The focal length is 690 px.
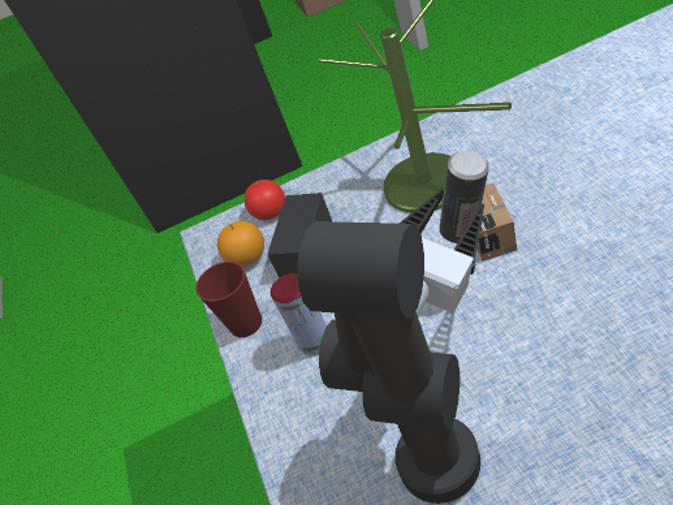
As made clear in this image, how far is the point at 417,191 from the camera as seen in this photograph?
120.5 centimetres

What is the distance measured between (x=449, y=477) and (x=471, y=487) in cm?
3.8

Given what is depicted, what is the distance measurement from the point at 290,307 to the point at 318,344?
3.75 inches

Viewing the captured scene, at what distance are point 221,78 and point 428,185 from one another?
59.96 inches

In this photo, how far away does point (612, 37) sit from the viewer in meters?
1.387

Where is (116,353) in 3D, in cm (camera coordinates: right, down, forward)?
(-76.1, 35.0, 244.2)

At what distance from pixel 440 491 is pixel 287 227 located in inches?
20.29

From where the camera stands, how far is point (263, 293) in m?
1.158

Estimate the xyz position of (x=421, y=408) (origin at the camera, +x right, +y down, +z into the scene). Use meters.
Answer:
(0.086, 0.158, 0.697)

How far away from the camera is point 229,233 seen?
1172mm

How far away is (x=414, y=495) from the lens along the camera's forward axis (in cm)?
84.0

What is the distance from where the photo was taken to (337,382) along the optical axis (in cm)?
76.0

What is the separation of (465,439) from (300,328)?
286 millimetres

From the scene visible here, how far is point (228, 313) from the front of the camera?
3.435 feet

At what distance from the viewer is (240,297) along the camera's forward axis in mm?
1037

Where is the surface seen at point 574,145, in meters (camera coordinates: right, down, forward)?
(0.422, -0.190, 1.198)

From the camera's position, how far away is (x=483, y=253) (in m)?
1.061

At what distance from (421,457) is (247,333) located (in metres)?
0.400
